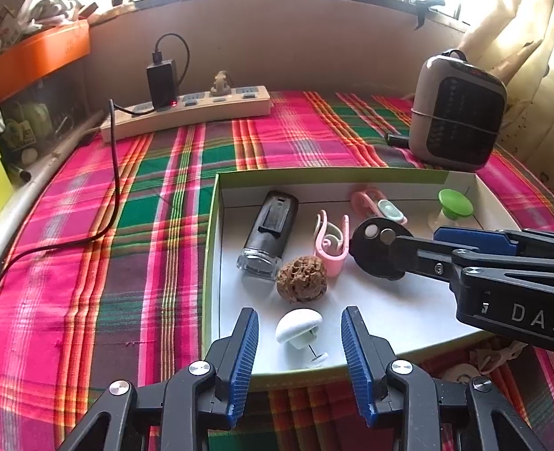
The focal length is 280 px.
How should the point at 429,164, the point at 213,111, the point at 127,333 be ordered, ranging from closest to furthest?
the point at 127,333 → the point at 429,164 → the point at 213,111

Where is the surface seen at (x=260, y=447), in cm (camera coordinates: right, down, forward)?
(-1.1, 10.8, 10.3)

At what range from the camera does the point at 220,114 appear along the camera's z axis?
1.169 feet

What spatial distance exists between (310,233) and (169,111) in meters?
0.277

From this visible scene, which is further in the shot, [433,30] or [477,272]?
[433,30]

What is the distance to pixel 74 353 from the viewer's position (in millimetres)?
131

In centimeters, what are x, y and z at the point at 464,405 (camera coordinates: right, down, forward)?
(5.3, 5.1, 5.3)

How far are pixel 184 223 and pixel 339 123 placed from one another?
0.259 meters

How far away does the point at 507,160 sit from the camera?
0.341 m

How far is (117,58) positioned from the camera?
40.7cm

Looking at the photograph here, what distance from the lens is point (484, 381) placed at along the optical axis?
55 millimetres

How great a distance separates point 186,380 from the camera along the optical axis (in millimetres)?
70

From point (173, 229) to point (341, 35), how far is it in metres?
0.484

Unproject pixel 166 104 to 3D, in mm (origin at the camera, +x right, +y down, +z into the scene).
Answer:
(-162, -177, 350)

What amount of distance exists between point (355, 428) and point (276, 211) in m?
0.143

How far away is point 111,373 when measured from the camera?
0.126m

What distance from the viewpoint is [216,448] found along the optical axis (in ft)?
0.333

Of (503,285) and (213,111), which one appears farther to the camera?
(213,111)

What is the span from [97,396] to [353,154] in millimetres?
318

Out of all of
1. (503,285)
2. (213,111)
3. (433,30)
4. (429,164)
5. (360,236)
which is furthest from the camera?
(433,30)

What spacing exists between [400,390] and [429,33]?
64.3 cm

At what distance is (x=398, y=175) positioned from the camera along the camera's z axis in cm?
21.3

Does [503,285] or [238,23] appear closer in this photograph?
[503,285]
